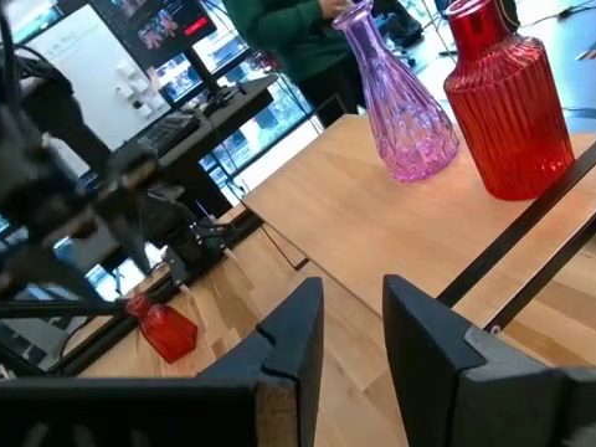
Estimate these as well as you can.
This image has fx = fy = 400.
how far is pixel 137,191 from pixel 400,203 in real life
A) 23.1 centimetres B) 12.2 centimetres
A)
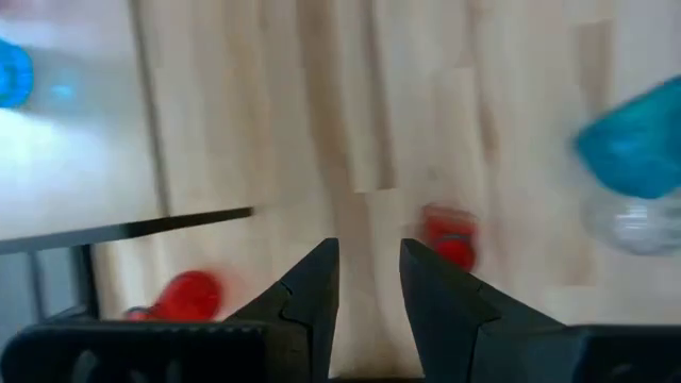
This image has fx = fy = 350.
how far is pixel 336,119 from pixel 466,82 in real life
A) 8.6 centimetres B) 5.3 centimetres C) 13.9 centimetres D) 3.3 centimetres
C)
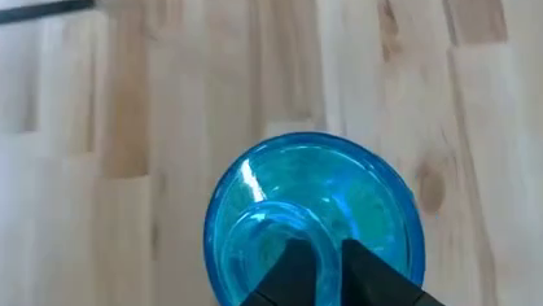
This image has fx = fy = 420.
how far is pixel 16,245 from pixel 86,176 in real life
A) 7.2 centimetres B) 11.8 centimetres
A)
